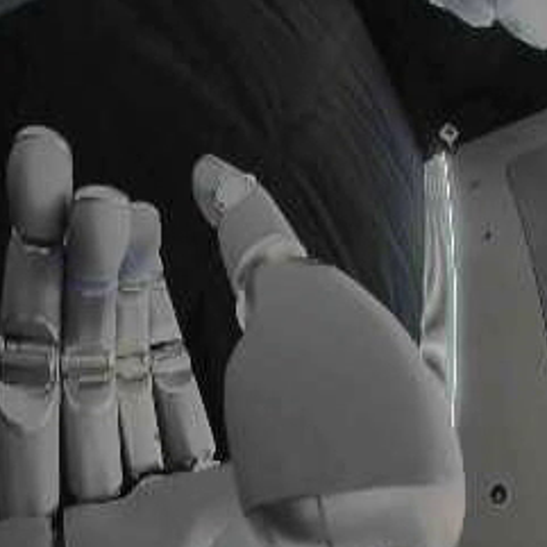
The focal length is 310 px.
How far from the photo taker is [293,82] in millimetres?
1191

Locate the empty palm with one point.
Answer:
[171,405]

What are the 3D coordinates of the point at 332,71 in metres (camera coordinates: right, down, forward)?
(0.341, -0.863, 1.530)

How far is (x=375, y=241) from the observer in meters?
1.573

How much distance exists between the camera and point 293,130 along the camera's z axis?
1.126 m

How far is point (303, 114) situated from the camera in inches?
47.32

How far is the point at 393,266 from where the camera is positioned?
1743 millimetres

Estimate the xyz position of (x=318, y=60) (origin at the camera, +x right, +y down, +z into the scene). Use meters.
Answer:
(0.254, -0.858, 1.428)

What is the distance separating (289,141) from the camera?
1090mm

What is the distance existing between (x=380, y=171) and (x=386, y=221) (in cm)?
25.7

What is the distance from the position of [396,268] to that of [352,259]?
59.5 centimetres

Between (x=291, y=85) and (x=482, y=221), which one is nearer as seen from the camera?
(x=291, y=85)

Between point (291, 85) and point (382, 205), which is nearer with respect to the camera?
point (291, 85)

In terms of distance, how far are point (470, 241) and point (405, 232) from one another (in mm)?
644

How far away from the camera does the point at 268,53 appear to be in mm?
1094

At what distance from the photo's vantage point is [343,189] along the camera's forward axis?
1.368 m

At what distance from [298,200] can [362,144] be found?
0.806 m
